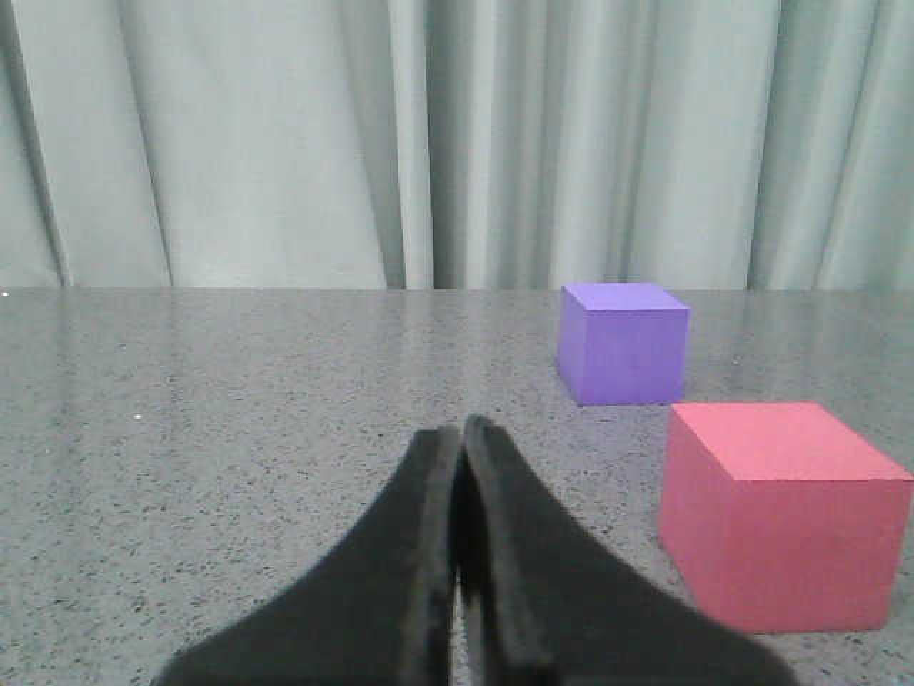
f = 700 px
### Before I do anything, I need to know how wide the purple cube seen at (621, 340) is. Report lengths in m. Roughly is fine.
Maybe 0.08 m.

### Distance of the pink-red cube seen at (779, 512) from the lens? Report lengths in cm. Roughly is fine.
Close to 23 cm.

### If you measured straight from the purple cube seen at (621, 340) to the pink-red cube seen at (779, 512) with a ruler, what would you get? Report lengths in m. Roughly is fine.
About 0.19 m apart.

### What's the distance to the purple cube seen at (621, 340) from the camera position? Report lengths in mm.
Roughly 406 mm from the viewpoint.

